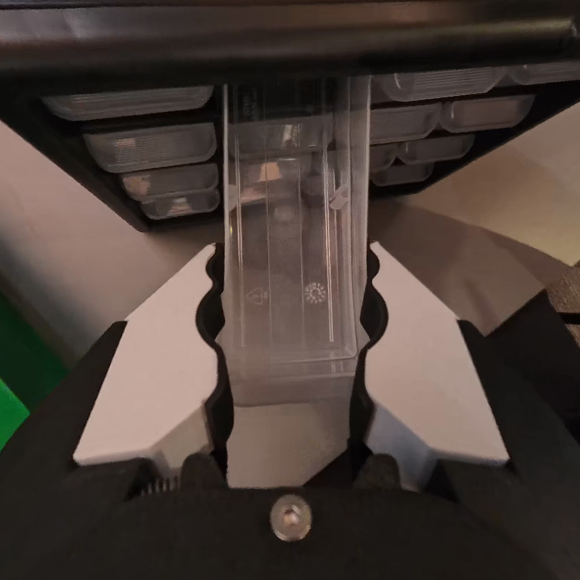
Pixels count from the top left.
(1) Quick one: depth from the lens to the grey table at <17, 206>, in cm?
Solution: approximately 27.6 cm
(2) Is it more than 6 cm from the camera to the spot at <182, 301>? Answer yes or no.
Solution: yes
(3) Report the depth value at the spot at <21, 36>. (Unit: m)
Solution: approximately 0.086 m
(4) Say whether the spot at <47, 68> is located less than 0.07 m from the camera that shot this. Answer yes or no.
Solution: no
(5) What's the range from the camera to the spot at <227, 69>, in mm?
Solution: approximately 101 mm
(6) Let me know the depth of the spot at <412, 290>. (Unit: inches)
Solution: approximately 4.0 in
